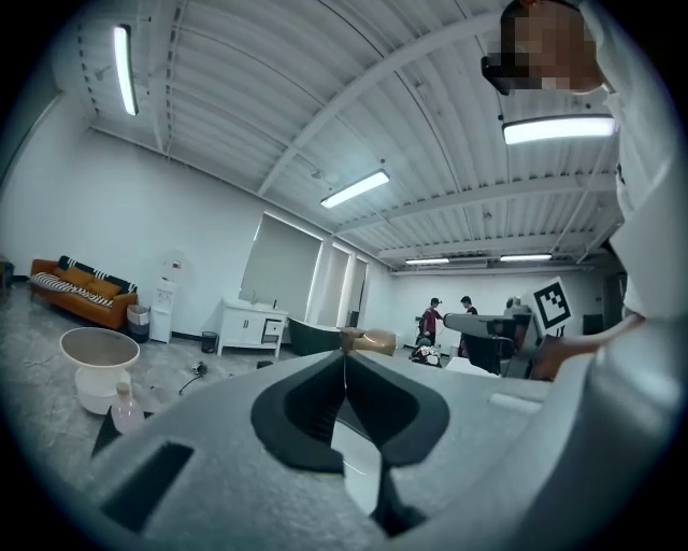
Pixel (x=342, y=197) — depth in centimeters? Round it. Digits only.
=> 223
Checking: how far is pixel (x=309, y=147) from my camera right now in centimeters? Round it. Digits only.
=> 178
Pixel (x=341, y=298) or pixel (x=259, y=147), farther from camera?
=> pixel (x=341, y=298)
Estimate depth: pixel (x=398, y=186). In centimeters, please. Round it. Digits only.
=> 222
